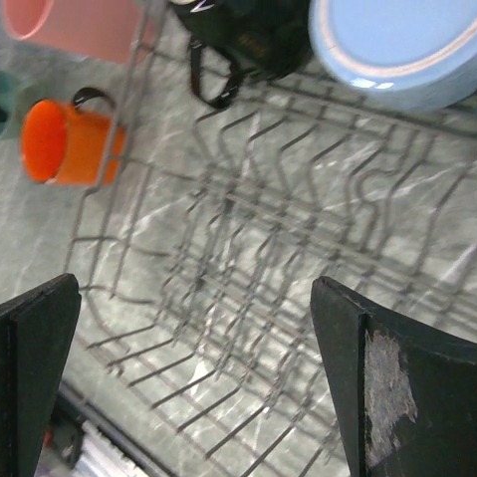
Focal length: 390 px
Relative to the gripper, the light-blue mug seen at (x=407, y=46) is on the right.
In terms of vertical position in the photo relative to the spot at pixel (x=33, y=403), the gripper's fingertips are further up.
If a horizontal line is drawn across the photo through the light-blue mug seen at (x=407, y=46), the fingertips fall below it.
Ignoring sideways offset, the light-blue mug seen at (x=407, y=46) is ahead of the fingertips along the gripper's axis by 12.0 cm.
